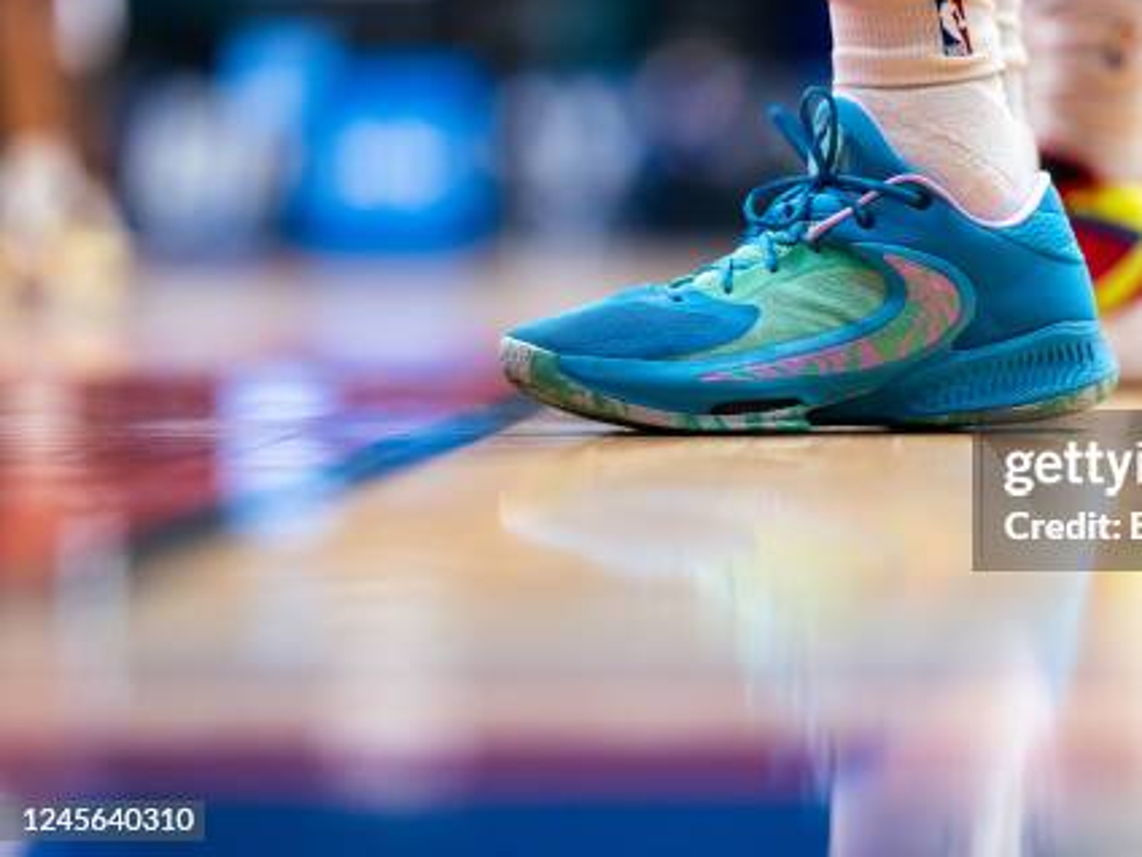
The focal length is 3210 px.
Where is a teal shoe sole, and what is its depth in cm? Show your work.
Pixel: (900, 402)
Edges: (523, 392), (1116, 375)
Size in the image = √((1116 − 523)² + (392 − 375)²) = 593 px
True size ≈ 30.7 cm
Distance from the camera = focal length × true size / size in the image = 3210 × 30.7 / 593 = 166.2 cm
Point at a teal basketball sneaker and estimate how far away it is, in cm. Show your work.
Pixel: (841, 311)
Edges: (502, 354), (1084, 278)
Size in the image = √((1084 − 502)² + (354 − 278)²) = 587 px
True size ≈ 30.1 cm
Distance from the camera = focal length × true size / size in the image = 3210 × 30.1 / 587 = 164.6 cm
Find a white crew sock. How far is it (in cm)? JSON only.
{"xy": [930, 63], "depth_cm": 165.1}
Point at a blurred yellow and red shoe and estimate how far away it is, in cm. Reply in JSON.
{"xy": [1137, 273], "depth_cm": 201.1}
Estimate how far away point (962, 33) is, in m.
1.654
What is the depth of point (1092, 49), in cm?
202.8
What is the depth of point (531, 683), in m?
1.145
